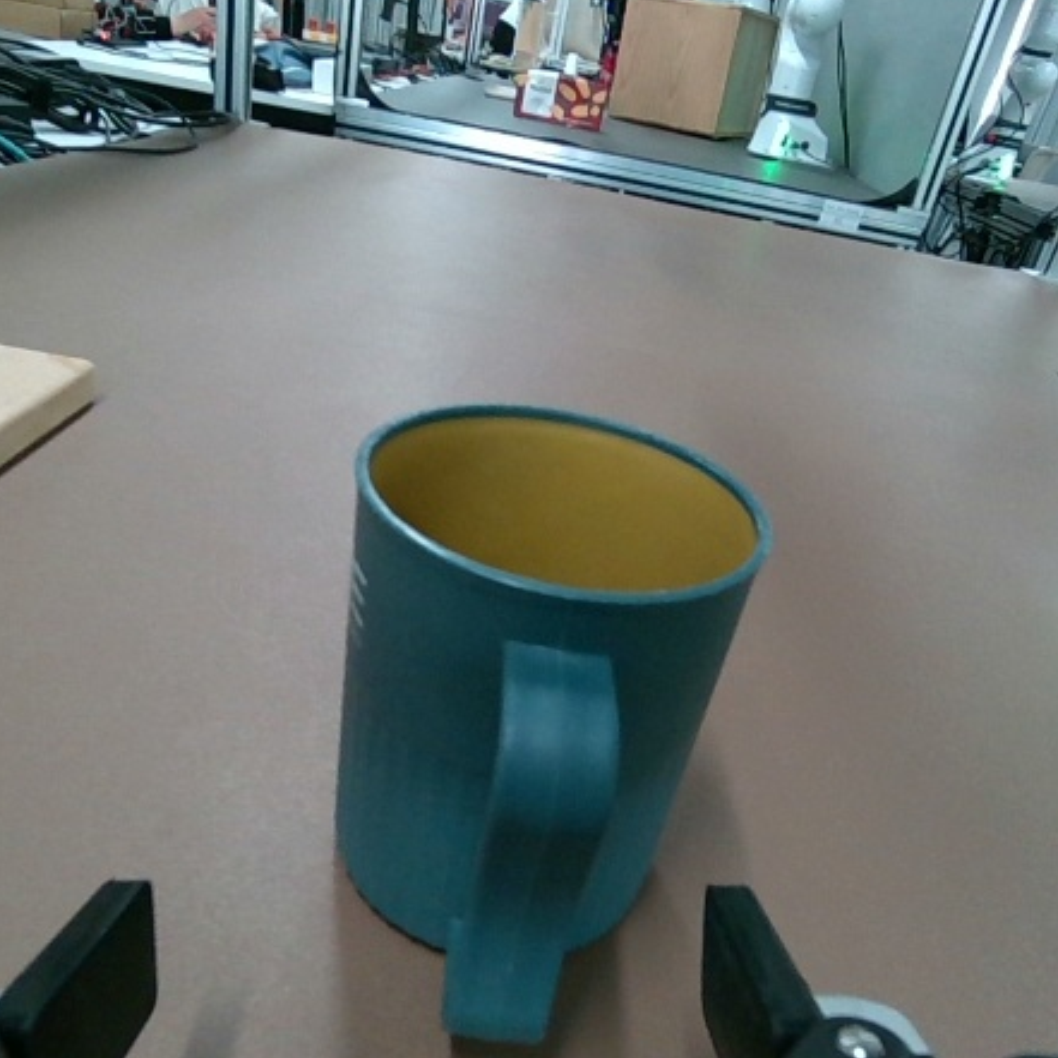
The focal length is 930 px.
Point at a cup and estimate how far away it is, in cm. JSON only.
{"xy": [536, 588], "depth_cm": 14.2}
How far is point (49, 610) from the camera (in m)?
0.272
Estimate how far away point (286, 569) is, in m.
0.312
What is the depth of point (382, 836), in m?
0.186
